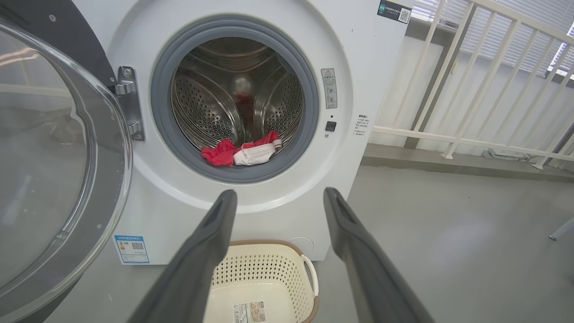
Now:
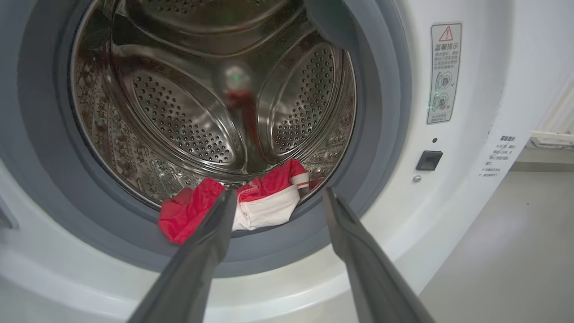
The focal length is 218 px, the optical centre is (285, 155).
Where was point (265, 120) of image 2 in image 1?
[259, 113]
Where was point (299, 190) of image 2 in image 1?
[276, 148]
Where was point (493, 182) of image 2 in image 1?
[362, 139]
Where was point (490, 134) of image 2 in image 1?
[353, 113]
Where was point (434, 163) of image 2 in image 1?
[333, 127]
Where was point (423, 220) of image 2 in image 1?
[332, 157]
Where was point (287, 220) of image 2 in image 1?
[267, 160]
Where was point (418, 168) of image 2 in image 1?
[326, 129]
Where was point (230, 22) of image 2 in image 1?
[241, 51]
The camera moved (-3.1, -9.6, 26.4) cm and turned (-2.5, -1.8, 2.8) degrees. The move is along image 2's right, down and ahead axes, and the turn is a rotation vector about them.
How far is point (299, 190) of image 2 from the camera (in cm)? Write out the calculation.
Same point in image 1: (276, 148)
Lens distortion: small
Without the rotation = (276, 148) rotated by (2.5, 1.8, -2.8) degrees = (282, 139)
Shift in y = 139 − 190 = -51 px
Pixels from centre = 139 − 155 = -16 px
Depth = (focal length × move down − pixels from centre × move ahead) ÷ shift = (218 × (-9.6) − (-16) × 26.4) ÷ (-51) = (-2092.8 − (-422.4)) ÷ (-51) = -1670.4 ÷ (-51) = 32.8 cm
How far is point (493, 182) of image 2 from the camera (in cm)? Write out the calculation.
Same point in image 1: (362, 139)
Lens distortion: too large to triangulate
Estimated depth ≈ 21.9 cm
